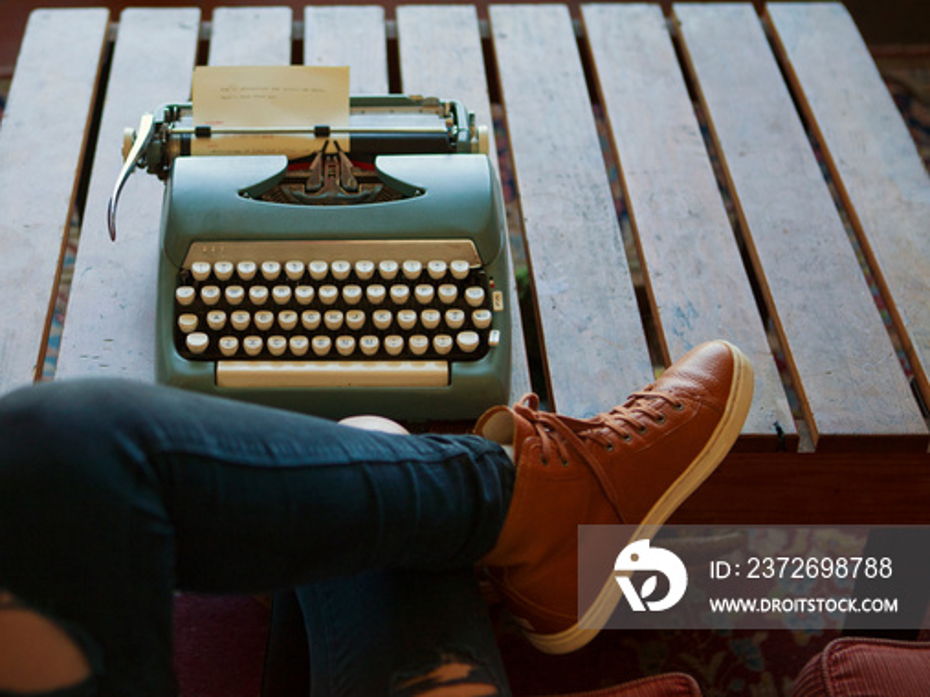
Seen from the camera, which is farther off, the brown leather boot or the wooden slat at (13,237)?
The wooden slat lies farther out.
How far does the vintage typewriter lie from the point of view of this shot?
Approximately 1.49 m.
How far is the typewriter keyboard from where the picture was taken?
It's roughly 1.49 m from the lens.
